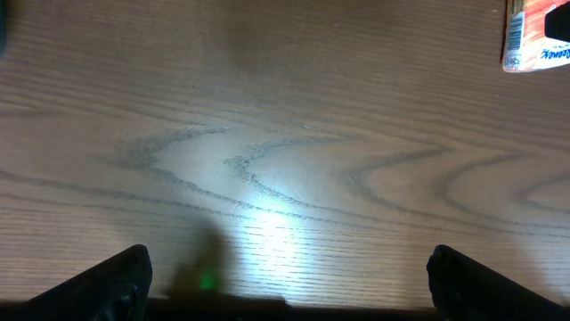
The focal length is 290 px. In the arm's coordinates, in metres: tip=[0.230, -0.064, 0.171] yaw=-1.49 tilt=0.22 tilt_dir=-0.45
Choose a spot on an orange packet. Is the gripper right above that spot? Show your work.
Orange packet: at (533, 53)
Going straight down, the gripper lands at: (263, 146)
Gap right in the image ≈ 0.229 m
Gap up in the image ≈ 0.086 m
Image right, in the arm's axes = (cos(yaw), sin(yaw)) = (cos(-1.49), sin(-1.49)) = (0.081, -0.997)
Image up, in the arm's axes = (-sin(yaw), cos(yaw)) = (0.997, 0.081)
Move = gap right × image right + gap up × image up = 0.229 × (0.081, -0.997) + 0.086 × (0.997, 0.081) = (0.104, -0.221) m
Target = tip + move = (0.230, -0.064) + (0.104, -0.221) = (0.334, -0.285) m
Distance to move = √(0.104² + (-0.221)²) = 0.244 m
Lined up (within 0.02 m)? 0.244 ≥ 0.02, so no
